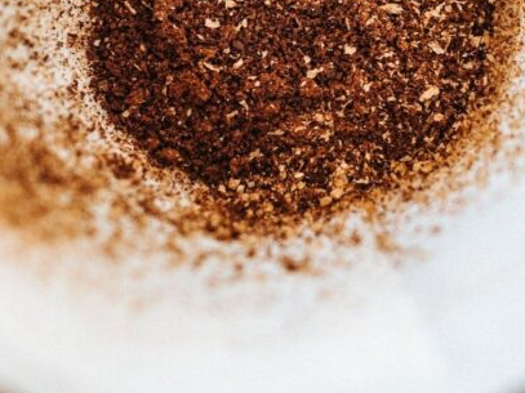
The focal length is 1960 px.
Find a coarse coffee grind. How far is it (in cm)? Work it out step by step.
Location: (296, 28)
Opposite edges: (89, 56), (493, 0)
Apparent span = √((493 - 89)² + (56 - 0)²) = 408 px
Actual span ≈ 7.0 cm
Distance from the camera = focal length × actual span / apparent span = 1960 × 7.0 / 408 = 33.6 cm
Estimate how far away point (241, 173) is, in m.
0.339
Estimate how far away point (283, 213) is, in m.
0.340
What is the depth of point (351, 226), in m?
0.339
